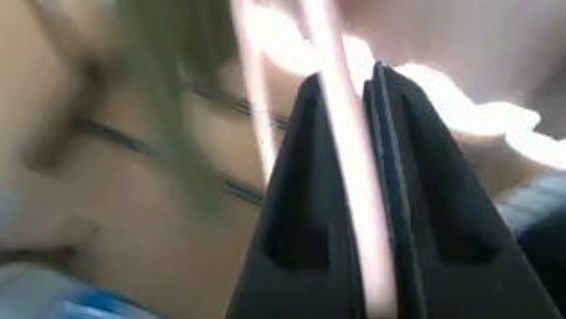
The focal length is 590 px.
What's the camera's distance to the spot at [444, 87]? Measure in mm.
1187 millimetres
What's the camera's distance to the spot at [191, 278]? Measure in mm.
1053 millimetres
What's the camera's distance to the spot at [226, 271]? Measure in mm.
1055 millimetres
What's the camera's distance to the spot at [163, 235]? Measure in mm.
1077 millimetres
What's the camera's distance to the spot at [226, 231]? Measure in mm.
1082 millimetres
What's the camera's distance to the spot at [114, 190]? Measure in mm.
1109 millimetres
